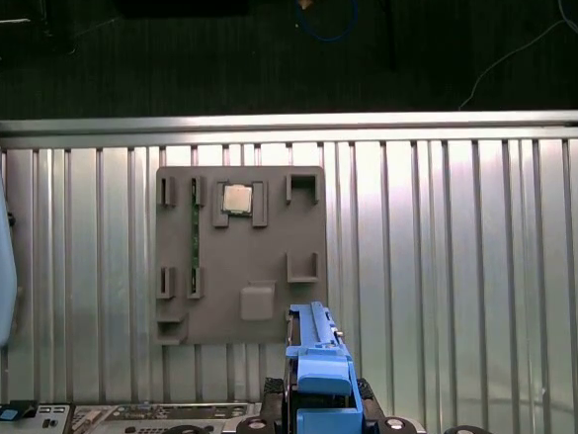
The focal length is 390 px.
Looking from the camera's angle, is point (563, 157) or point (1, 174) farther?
point (563, 157)

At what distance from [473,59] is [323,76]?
53.0 cm

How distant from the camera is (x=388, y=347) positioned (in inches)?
18.87

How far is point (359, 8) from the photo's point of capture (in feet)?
4.439

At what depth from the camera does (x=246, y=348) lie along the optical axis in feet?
1.564

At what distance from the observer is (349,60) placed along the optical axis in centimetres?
133.9

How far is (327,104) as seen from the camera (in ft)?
4.355

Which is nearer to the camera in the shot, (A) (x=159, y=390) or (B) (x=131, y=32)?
(A) (x=159, y=390)

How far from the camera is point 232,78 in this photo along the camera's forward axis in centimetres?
132.6

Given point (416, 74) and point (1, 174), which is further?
point (416, 74)

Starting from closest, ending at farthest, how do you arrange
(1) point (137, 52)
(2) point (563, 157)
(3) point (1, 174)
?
(3) point (1, 174) < (2) point (563, 157) < (1) point (137, 52)

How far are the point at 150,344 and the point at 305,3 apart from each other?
1268mm

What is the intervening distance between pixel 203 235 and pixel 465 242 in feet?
1.078

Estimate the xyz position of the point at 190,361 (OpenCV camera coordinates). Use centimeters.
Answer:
(-12.1, 17.7, 47.5)

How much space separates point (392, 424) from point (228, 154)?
1.381 ft

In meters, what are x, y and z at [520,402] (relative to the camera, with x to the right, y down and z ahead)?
(0.292, 0.234, 0.476)

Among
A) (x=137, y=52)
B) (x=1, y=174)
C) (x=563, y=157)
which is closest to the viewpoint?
(x=1, y=174)

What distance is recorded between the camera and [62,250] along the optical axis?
1.582 ft

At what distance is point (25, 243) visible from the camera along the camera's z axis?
48.2cm

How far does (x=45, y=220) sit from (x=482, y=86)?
138.0 centimetres

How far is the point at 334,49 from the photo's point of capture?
1340mm

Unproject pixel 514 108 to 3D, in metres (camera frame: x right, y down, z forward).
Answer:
(0.784, -0.378, 1.349)

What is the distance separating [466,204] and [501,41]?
1.178 meters
